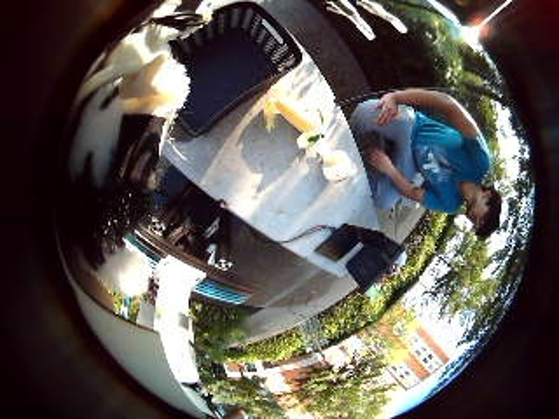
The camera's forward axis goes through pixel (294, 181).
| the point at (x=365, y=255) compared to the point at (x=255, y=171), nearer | the point at (x=255, y=171) |
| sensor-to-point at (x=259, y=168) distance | 17.4 inches |
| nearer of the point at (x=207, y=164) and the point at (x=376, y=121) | the point at (x=207, y=164) |
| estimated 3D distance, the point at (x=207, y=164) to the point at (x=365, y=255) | 48.1 inches |
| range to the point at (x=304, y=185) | 21.3 inches |
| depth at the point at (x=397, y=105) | 17.2 inches |
